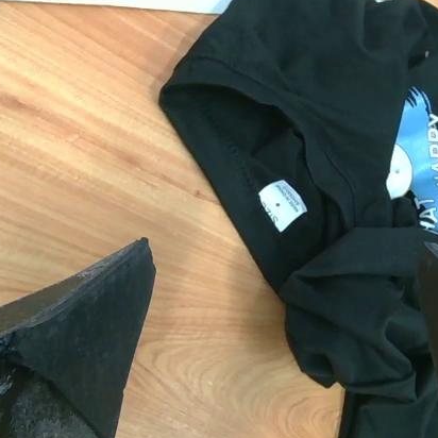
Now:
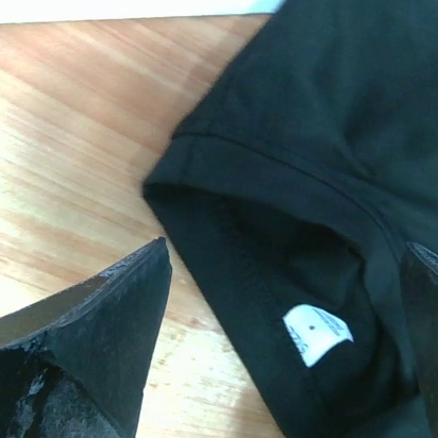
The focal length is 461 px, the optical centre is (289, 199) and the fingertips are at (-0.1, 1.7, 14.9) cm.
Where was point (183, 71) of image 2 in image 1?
[176, 40]
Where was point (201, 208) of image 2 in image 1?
[196, 110]
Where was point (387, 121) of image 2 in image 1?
[301, 57]
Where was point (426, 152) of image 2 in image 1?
[327, 72]
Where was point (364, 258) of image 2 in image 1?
[304, 141]
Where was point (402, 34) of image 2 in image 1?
[300, 13]
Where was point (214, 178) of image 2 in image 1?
[207, 78]
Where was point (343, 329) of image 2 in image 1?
[299, 203]
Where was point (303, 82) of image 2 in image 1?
[251, 32]
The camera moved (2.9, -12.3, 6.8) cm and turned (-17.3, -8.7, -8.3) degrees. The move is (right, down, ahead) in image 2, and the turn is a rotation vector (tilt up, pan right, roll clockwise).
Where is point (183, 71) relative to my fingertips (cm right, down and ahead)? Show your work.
In image 1: (176, 40)
Lens distortion: small
With the camera's turn undone = (176, 40) rotated by (17.3, 8.7, 8.3) degrees = (274, -146)
Shift in y = -146 − 71 = -217 px
Pixels from centre = -146 − 199 = -345 px
Depth = (focal length × move down − pixels from centre × move ahead) ÷ shift = (461 × (-12.3) − (-345) × 6.8) ÷ (-217) = (-5670.3 − (-2346)) ÷ (-217) = -3324.3 ÷ (-217) = 15.3 cm
Right of the camera = (x − centre x) × depth ÷ focal length = (183 − 289) × 15.3 ÷ 461 = -3.5 cm
Down from the camera = (y − centre y) × depth ÷ focal length = (71 − 199) × 15.3 ÷ 461 = -4.2 cm
From the fingertips = (right, down, depth) − fingertips = (-3.5, -4.2, 15.3) − (-0.1, 1.7, 14.9) = (-3.4, -5.9, 0.4) cm
If I closed now, would that point be between the fingertips? no
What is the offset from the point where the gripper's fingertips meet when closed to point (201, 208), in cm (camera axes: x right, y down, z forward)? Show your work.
In image 1: (196, 110)
Lens distortion: small
With the camera's turn undone = (196, 110) rotated by (17.3, 8.7, 8.3) degrees = (287, -54)
Shift in y = -54 − 208 = -262 px
Pixels from centre = -54 − 199 = -253 px
Depth = (focal length × move down − pixels from centre × move ahead) ÷ shift = (461 × (-12.3) − (-253) × 6.8) ÷ (-262) = (-5670.3 − (-1720.4)) ÷ (-262) = -3949.9 ÷ (-262) = 15.1 cm
Right of the camera = (x − centre x) × depth ÷ focal length = (201 − 289) × 15.1 ÷ 461 = -2.9 cm
Down from the camera = (y − centre y) × depth ÷ focal length = (208 − 199) × 15.1 ÷ 461 = 0.3 cm
From the fingertips = (right, down, depth) − fingertips = (-2.9, 0.3, 15.1) − (-0.1, 1.7, 14.9) = (-2.8, -1.4, 0.2) cm
If I closed now, would that point be between the fingertips? maybe
